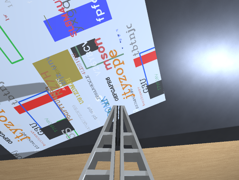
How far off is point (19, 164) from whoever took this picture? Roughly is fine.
116cm

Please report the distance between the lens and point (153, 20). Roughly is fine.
14cm

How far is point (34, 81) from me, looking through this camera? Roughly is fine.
15cm

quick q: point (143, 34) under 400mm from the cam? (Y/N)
Y

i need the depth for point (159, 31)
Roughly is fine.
15cm

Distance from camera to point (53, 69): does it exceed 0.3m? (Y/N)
N

